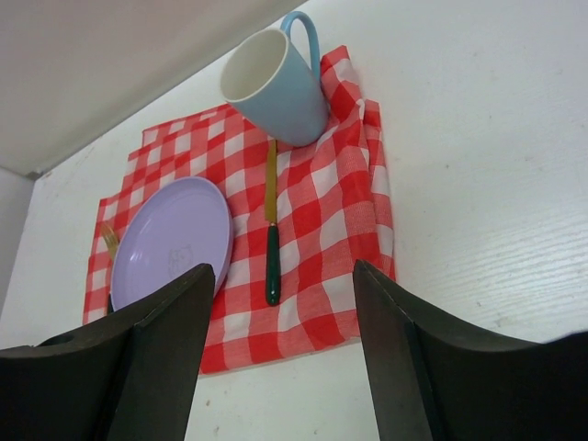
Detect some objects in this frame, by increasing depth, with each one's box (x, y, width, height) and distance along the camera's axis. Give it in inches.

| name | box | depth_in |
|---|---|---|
| red checkered cloth | [84, 47, 310, 326] | 12.7 |
| knife with green handle | [265, 140, 16, 166] | 13.7 |
| light blue mug | [220, 11, 108, 135] | 14.9 |
| purple plate | [111, 177, 121, 134] | 18.0 |
| fork | [100, 222, 19, 40] | 21.5 |

